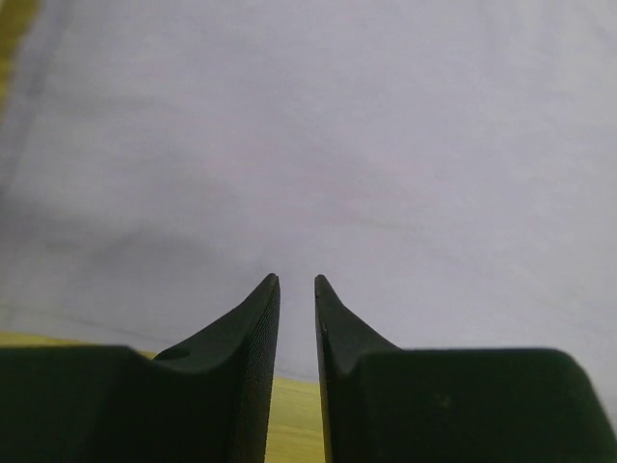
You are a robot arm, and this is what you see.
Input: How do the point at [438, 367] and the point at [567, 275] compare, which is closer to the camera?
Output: The point at [438, 367].
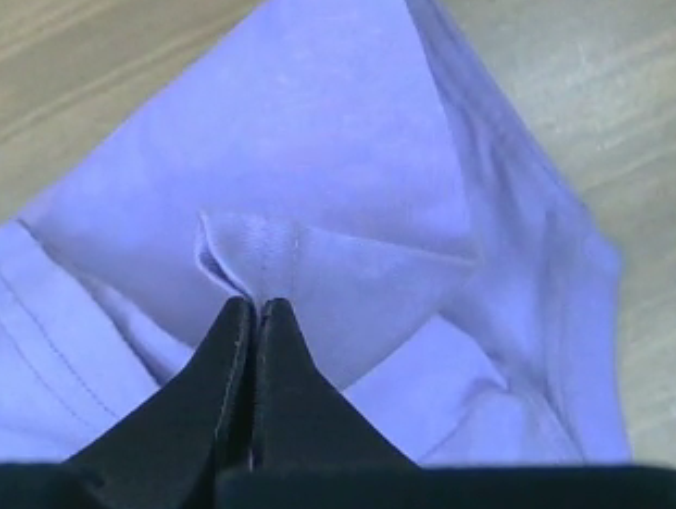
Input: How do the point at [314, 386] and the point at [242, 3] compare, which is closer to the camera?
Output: The point at [314, 386].
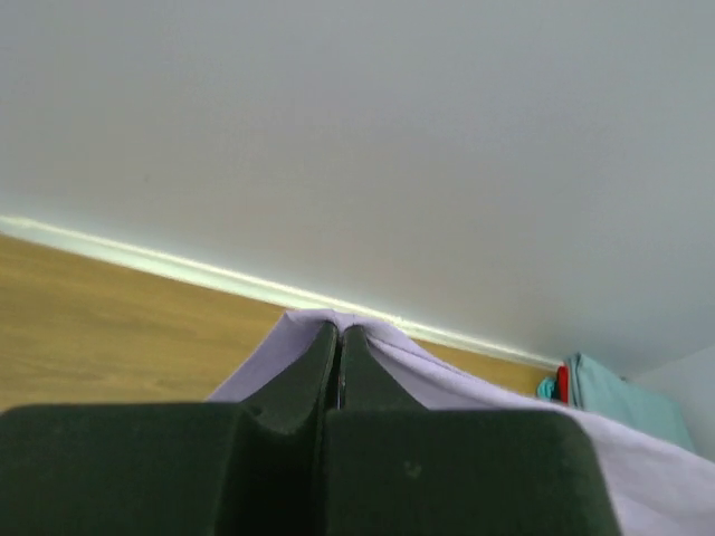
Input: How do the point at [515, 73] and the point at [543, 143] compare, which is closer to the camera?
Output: The point at [515, 73].
